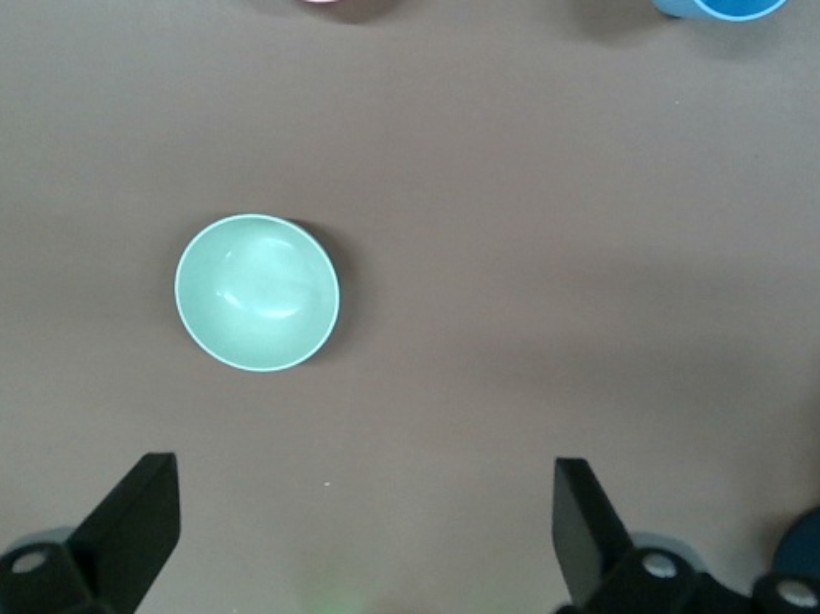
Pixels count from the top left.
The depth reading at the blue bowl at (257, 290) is 57 cm.
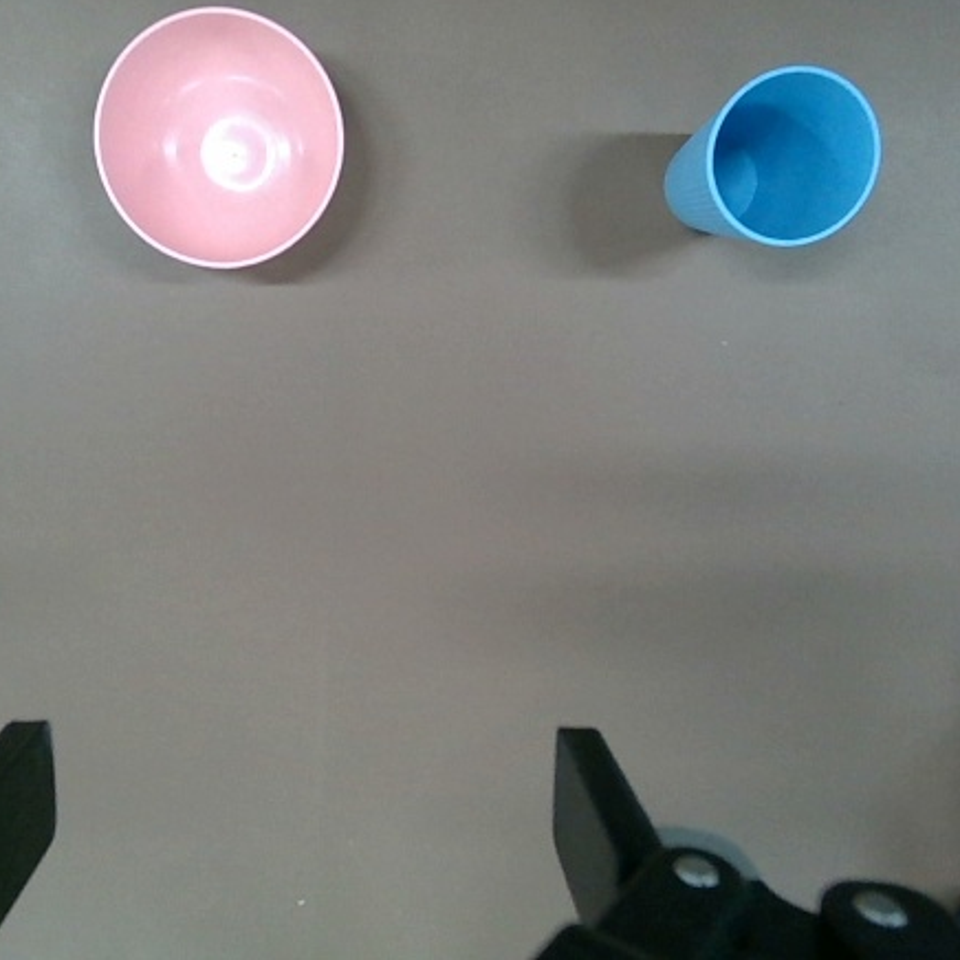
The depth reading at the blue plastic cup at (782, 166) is 48 cm.
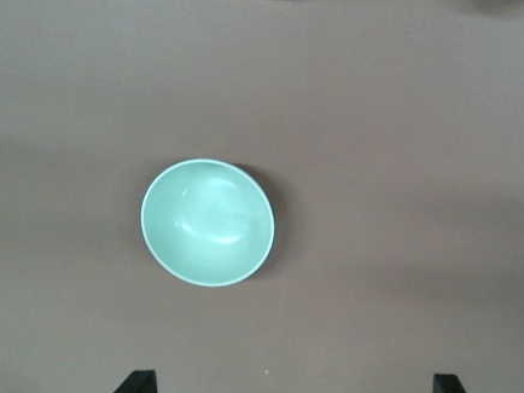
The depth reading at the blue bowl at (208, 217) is 52 cm.
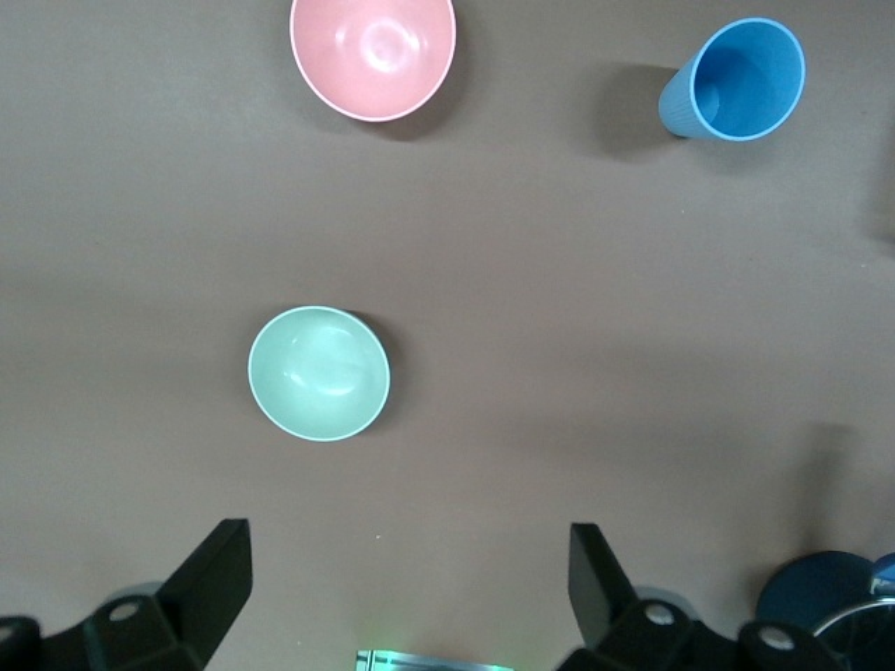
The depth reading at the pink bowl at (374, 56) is 48 cm.
